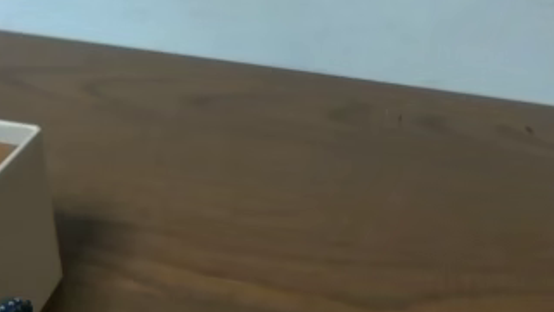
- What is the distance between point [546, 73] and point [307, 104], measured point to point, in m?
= 0.260
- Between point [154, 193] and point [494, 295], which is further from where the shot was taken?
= point [154, 193]
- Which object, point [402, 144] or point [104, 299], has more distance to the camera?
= point [402, 144]
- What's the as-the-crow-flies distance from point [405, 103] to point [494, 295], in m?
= 0.265
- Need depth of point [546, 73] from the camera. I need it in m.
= 0.582
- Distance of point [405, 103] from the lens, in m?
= 0.575
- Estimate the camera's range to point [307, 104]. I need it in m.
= 0.552
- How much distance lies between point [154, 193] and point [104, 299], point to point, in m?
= 0.103
